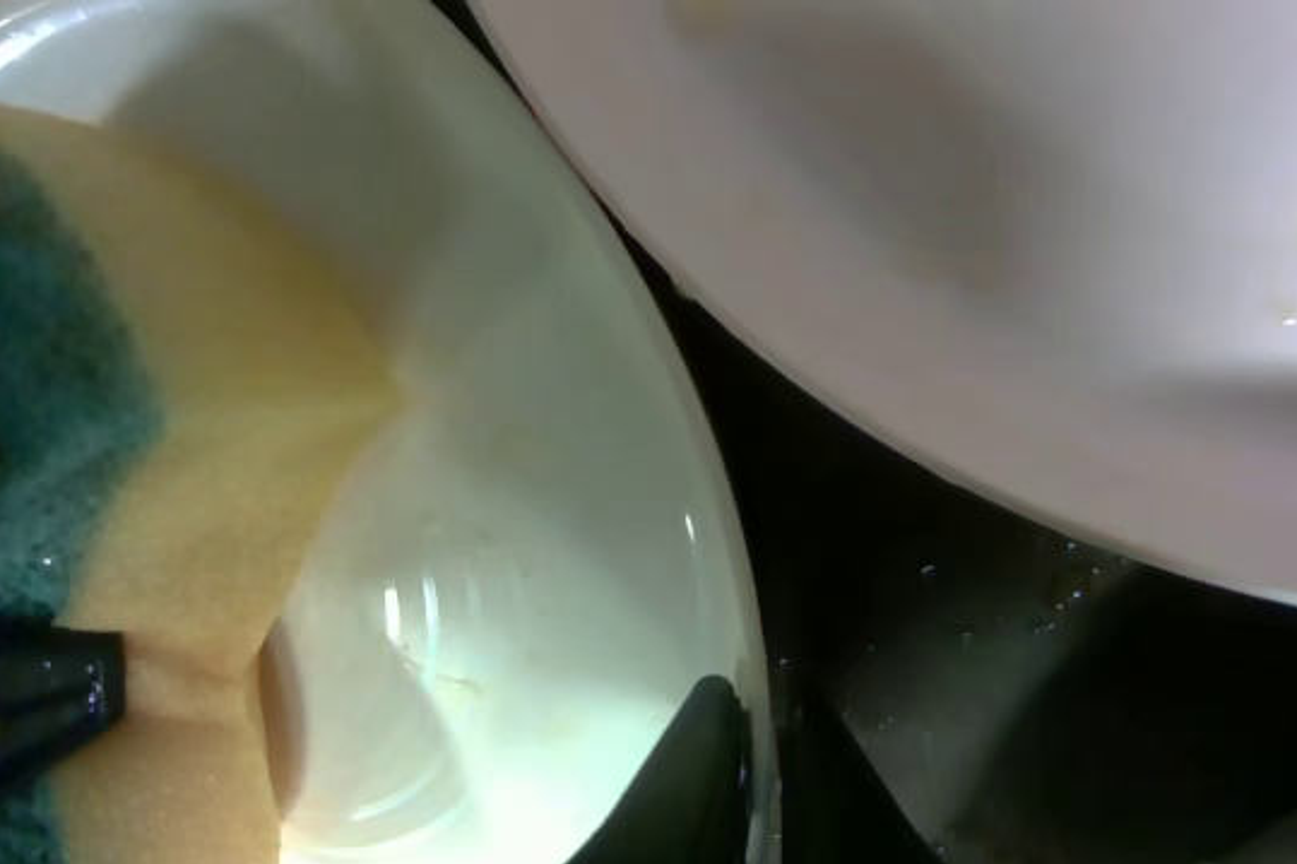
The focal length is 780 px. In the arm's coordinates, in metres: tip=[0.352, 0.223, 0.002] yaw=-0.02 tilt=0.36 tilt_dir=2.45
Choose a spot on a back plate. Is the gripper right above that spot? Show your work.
Back plate: at (1076, 241)
Where the gripper would land: (762, 701)
Gap right in the picture ≈ 0.033 m
Gap up in the picture ≈ 0.056 m
Picture right, in the arm's axes = (cos(yaw), sin(yaw)) = (cos(-0.02), sin(-0.02)) = (1.000, -0.020)
Picture up, in the arm's axes = (-sin(yaw), cos(yaw)) = (0.020, 1.000)
Move = gap right × picture right + gap up × picture up = 0.033 × (1.000, -0.020) + 0.056 × (0.020, 1.000) = (0.034, 0.055) m
Goal = tip + move = (0.352, 0.223) + (0.034, 0.055) = (0.386, 0.278) m
Length of the move = √(0.034² + 0.055²) = 0.065 m
Lined up (within 0.02 m)? 0.065 ≥ 0.02, so no
